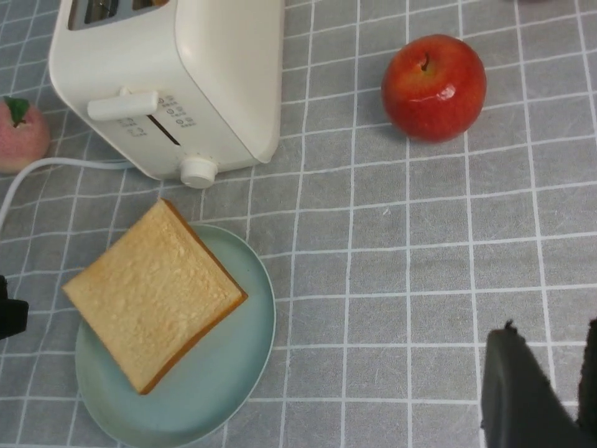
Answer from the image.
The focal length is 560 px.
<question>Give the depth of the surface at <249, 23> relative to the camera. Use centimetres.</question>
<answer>46.5 cm.</answer>
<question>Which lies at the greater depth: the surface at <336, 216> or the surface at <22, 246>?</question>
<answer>The surface at <22, 246>.</answer>
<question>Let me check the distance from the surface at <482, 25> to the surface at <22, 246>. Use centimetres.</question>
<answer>49.6 cm.</answer>
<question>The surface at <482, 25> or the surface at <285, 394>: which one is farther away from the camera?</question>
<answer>The surface at <482, 25>.</answer>
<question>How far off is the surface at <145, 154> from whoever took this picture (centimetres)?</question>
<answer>48.6 cm.</answer>
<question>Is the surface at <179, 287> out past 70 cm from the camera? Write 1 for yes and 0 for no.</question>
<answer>0</answer>
